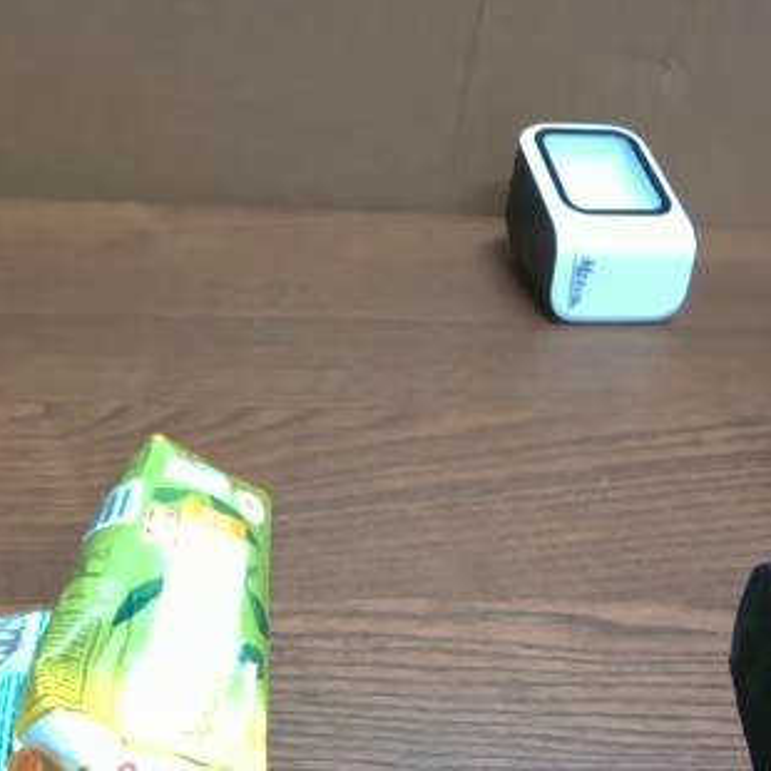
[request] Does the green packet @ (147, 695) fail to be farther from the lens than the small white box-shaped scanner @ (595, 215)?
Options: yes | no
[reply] yes
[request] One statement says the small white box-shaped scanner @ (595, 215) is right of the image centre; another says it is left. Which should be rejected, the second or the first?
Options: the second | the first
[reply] the second
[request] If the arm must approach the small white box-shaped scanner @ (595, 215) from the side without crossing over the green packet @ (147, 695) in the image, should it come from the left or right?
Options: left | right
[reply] right
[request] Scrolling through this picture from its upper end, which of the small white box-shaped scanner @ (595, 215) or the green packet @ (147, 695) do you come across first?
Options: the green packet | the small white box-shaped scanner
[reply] the small white box-shaped scanner
